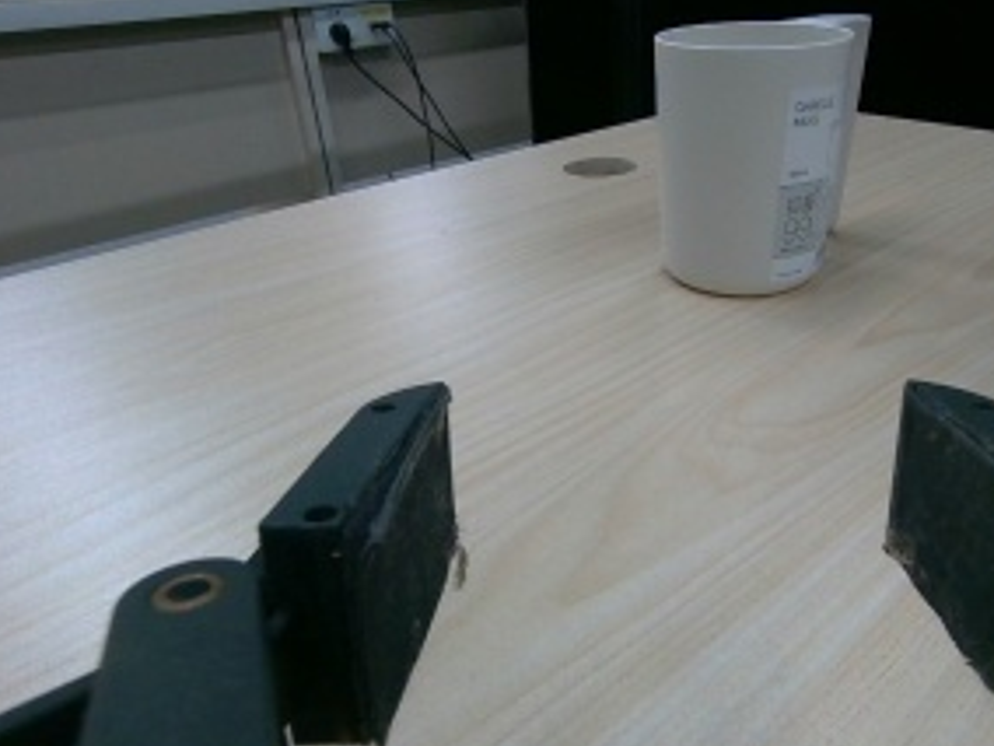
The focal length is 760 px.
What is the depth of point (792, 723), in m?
0.145
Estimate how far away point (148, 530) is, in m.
0.197
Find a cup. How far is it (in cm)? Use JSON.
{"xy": [754, 75], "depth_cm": 26.3}
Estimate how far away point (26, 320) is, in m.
0.315
